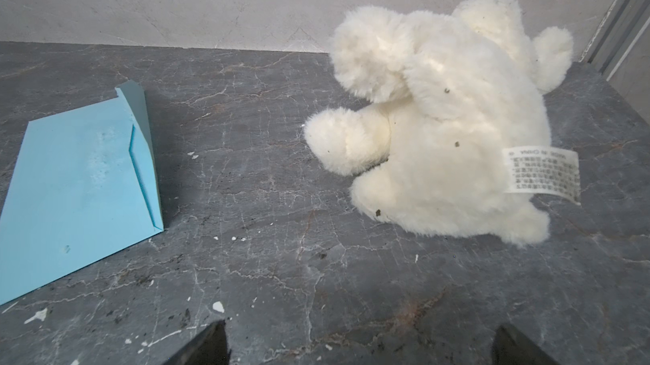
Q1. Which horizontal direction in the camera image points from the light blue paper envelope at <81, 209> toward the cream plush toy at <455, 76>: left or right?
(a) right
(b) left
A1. (a) right

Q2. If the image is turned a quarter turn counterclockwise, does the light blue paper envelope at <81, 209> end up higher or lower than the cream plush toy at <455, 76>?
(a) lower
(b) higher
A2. (a) lower

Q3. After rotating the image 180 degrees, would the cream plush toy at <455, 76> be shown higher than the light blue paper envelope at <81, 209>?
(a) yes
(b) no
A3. (b) no

